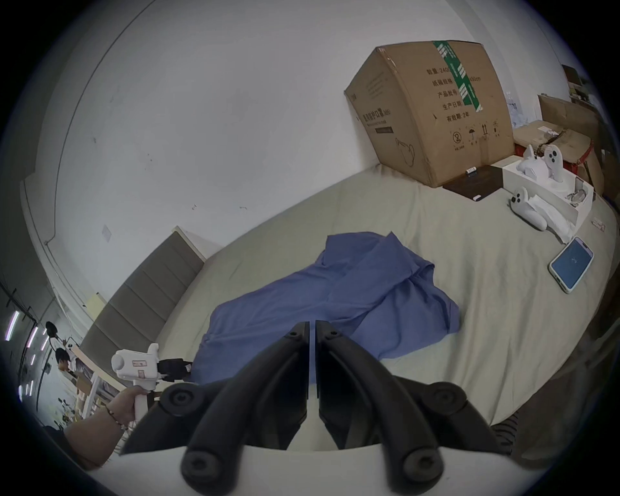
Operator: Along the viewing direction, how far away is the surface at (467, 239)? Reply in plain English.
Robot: Close to 0.294 m.
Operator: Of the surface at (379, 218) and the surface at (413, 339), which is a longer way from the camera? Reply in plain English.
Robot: Farther: the surface at (379, 218)
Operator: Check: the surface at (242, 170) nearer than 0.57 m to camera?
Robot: no
